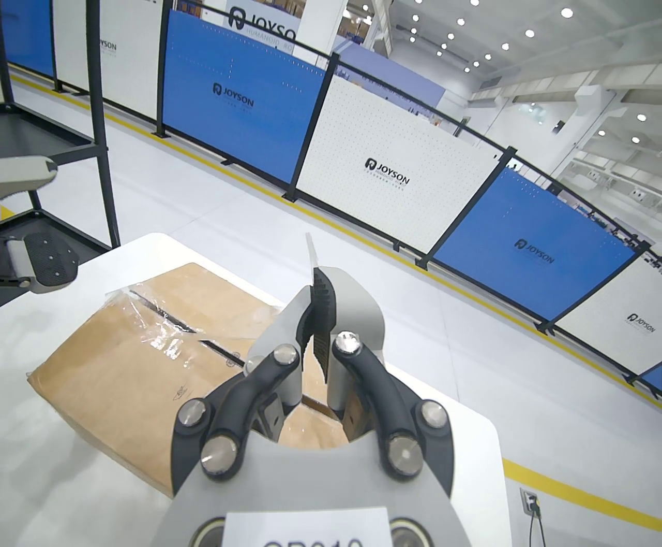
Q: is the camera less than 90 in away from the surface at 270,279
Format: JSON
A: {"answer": true}
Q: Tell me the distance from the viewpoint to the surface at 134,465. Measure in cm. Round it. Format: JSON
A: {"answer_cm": 20}
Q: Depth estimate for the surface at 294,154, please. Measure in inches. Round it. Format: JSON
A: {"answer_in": 83}
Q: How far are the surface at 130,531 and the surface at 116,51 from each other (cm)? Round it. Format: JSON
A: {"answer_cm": 314}
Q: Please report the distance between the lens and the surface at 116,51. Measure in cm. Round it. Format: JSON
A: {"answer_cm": 192}
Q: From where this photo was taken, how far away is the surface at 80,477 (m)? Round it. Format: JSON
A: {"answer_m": 0.29}
